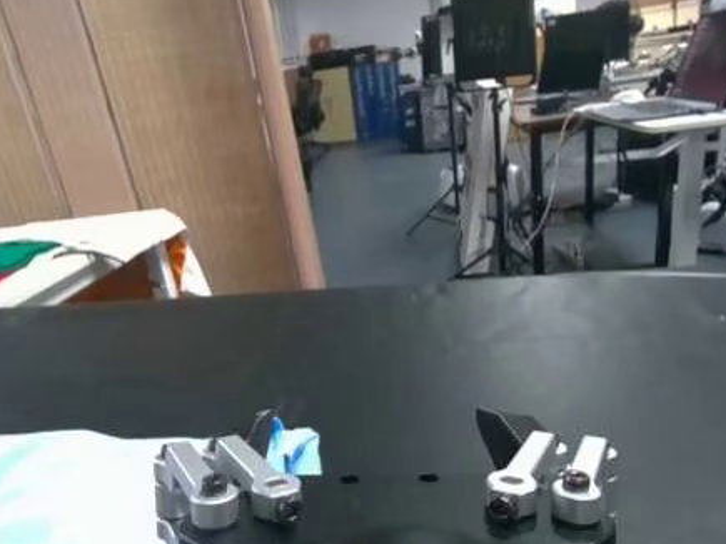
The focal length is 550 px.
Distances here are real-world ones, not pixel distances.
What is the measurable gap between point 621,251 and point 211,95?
2.118m

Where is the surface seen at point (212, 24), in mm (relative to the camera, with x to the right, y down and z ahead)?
(-501, -822, 1838)

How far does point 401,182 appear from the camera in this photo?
4.981 m

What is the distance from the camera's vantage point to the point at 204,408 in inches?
18.16

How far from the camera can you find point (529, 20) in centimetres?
196.0

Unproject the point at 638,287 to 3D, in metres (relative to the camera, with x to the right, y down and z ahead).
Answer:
(0.274, 0.016, 0.551)

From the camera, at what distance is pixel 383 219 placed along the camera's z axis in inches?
158.08

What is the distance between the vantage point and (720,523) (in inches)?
11.31

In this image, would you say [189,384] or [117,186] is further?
[117,186]

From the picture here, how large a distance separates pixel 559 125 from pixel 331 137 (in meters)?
4.959

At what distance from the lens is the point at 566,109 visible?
2228mm

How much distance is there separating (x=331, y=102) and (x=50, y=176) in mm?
4774

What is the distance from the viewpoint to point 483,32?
208.2 cm

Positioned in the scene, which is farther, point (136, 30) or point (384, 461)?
point (136, 30)

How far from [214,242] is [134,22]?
76.5 centimetres

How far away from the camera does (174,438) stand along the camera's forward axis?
0.428m

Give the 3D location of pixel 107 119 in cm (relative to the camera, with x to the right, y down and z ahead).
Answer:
(-85.5, -50.9, 182.8)

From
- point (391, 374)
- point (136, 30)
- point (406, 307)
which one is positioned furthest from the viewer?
point (136, 30)

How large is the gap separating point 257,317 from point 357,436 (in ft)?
0.841

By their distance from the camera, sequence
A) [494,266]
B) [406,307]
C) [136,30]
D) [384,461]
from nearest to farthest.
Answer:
[384,461]
[406,307]
[136,30]
[494,266]

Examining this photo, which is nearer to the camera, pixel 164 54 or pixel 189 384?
pixel 189 384

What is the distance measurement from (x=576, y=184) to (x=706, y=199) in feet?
7.175

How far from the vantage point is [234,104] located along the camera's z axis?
6.355 feet
